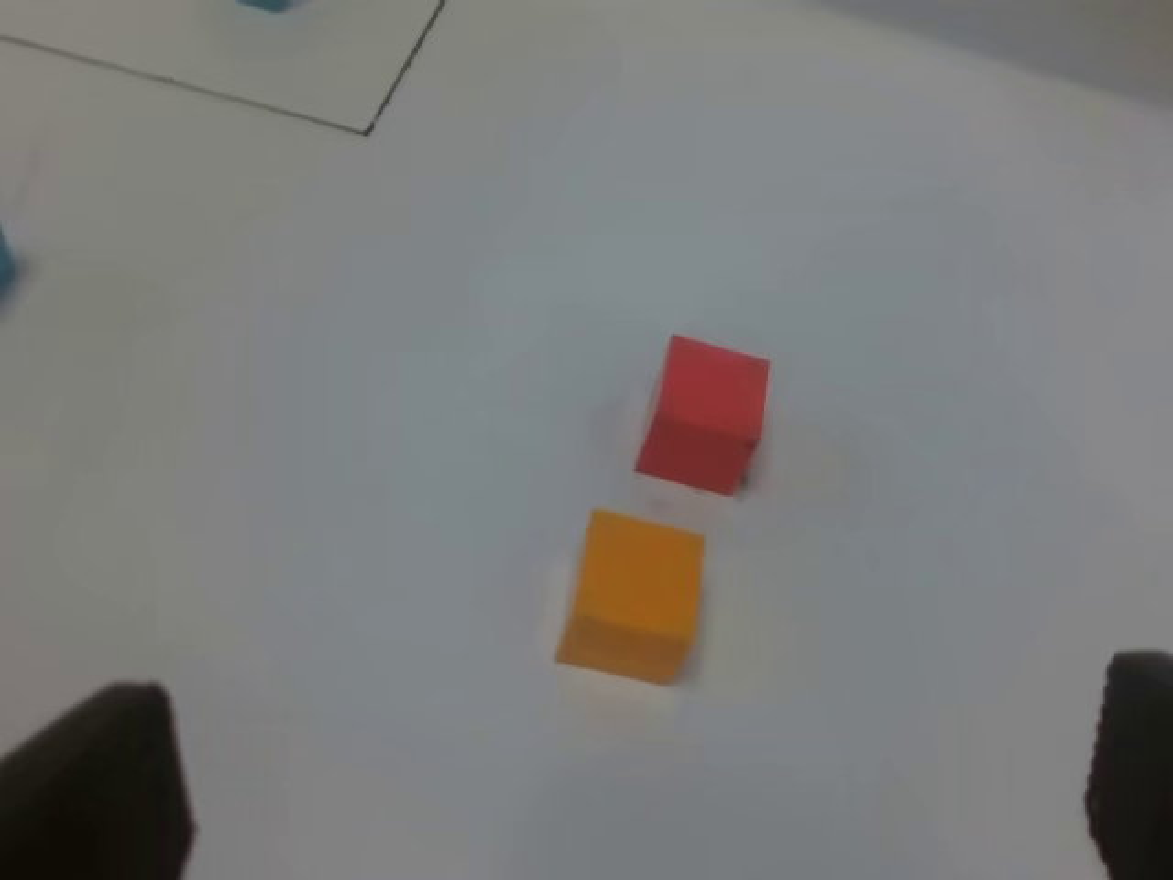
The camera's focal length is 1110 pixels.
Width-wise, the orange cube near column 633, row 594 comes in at 4 centimeters.
